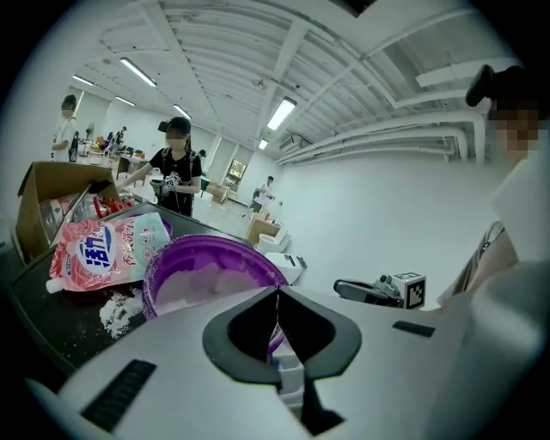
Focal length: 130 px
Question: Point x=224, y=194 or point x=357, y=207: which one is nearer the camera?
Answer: point x=357, y=207

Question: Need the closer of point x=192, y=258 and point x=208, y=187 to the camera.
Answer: point x=192, y=258

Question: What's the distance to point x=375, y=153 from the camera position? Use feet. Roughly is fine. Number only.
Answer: 5

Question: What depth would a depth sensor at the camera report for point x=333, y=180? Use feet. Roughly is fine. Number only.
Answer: 7

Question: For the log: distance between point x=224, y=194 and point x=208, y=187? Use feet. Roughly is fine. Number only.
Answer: 2

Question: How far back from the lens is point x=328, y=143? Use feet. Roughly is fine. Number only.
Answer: 7

